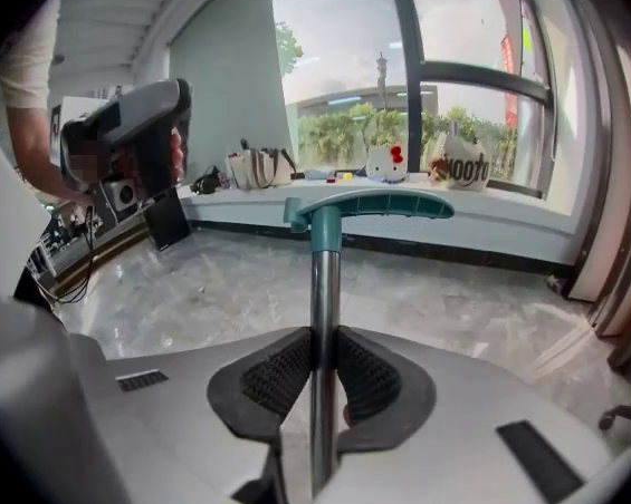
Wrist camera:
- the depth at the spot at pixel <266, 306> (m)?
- About 0.736m.
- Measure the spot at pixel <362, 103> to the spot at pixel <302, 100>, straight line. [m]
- About 0.462m.
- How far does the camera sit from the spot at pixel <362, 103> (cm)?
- About 85.7cm.
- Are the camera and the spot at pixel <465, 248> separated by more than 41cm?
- Yep.
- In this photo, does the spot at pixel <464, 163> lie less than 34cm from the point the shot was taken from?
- Nope.
